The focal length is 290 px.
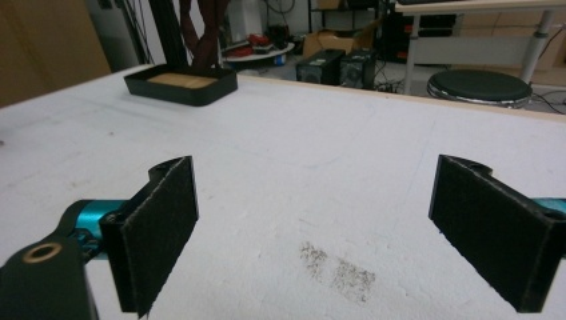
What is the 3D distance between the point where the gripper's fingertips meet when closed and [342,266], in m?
0.100

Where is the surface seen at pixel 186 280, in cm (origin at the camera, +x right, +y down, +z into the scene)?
(-6.2, 7.8, 18.5)

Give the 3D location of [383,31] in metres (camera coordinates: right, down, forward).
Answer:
(0.944, -1.200, 2.701)

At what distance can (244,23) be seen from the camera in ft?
10.192

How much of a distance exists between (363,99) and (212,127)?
0.214 m

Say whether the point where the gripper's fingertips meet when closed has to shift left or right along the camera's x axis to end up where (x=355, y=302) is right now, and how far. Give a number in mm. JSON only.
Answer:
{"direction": "right", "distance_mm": 33}

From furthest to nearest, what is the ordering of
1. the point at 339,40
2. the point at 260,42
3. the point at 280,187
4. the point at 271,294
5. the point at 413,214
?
the point at 260,42 > the point at 339,40 > the point at 280,187 > the point at 413,214 > the point at 271,294

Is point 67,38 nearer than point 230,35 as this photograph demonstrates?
Yes

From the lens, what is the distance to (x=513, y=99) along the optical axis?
3.015ft

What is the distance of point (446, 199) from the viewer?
9.4 centimetres

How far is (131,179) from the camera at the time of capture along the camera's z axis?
0.291m

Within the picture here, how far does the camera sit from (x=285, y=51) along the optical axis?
308.5 cm

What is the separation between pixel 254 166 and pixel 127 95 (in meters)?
0.364

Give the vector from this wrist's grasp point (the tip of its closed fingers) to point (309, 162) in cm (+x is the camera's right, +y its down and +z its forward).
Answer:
(1.7, -0.4, 17.8)

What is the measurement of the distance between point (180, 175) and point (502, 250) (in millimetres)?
89

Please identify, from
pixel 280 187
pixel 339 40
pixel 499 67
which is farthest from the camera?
pixel 339 40

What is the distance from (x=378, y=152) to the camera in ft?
0.964

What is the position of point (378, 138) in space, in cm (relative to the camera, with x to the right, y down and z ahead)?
(10.5, -2.4, 32.0)

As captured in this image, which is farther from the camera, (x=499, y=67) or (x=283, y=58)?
(x=283, y=58)

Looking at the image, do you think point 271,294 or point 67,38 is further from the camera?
point 67,38

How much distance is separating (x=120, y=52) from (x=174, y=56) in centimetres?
109.0

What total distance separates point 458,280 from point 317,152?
0.169 m

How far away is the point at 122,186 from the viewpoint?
0.282m

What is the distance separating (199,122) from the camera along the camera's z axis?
1.296 feet

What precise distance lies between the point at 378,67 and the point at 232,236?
279.8 cm

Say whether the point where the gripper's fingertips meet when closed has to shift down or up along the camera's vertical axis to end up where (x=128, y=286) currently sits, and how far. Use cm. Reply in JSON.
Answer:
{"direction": "down", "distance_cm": 2.1}

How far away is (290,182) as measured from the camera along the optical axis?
0.264 meters
